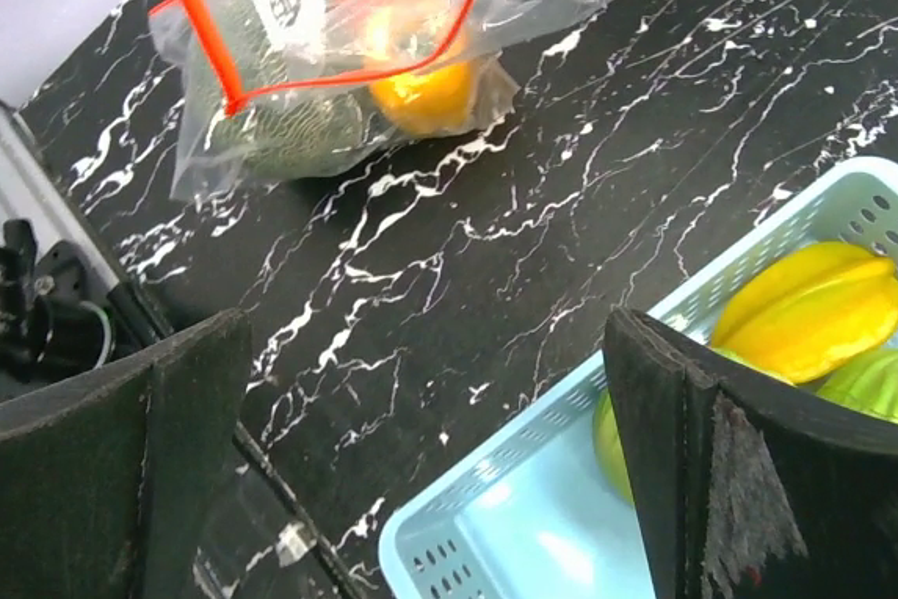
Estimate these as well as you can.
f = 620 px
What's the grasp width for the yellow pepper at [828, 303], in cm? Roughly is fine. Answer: Roughly 6cm.
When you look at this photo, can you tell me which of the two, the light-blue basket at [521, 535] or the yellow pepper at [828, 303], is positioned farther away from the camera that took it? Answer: The light-blue basket.
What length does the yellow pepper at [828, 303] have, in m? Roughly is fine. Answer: Roughly 0.08m.
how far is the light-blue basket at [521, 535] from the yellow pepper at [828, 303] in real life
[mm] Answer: Roughly 202mm.
